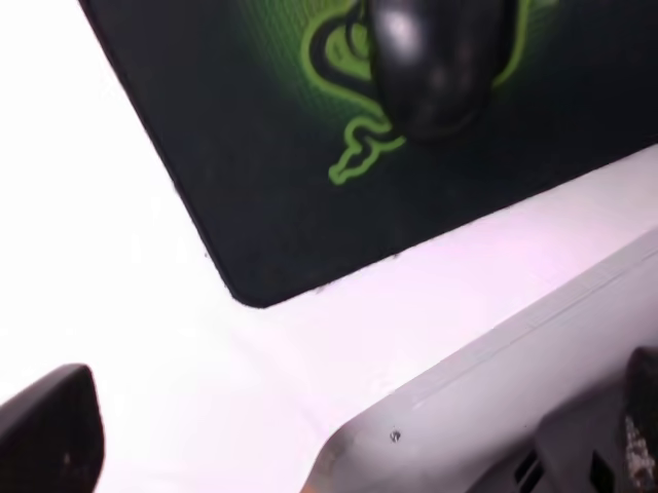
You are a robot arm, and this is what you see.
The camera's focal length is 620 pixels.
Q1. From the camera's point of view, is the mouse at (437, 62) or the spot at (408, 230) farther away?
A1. the spot at (408, 230)

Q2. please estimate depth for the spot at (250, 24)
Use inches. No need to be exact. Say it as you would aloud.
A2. eleven inches

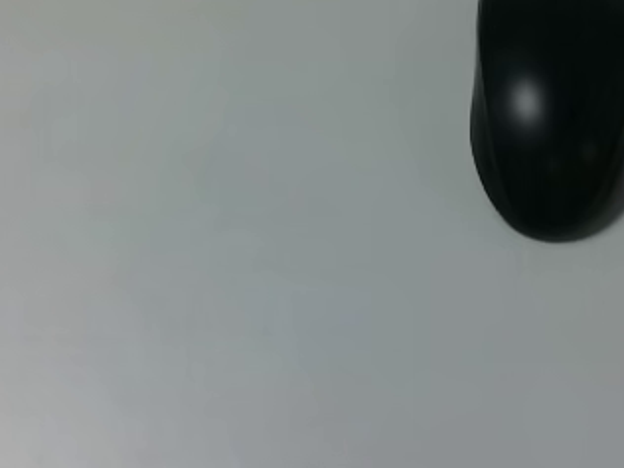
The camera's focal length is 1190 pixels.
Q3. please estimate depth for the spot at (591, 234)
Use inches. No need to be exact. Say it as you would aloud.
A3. fifteen inches

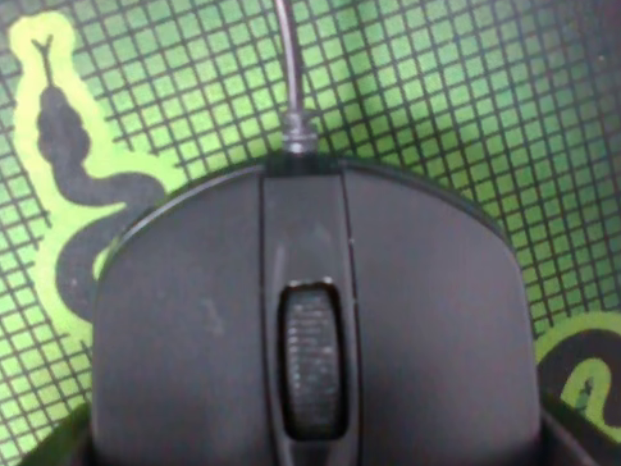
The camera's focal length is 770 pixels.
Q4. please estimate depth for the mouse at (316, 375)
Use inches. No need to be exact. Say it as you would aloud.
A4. four inches

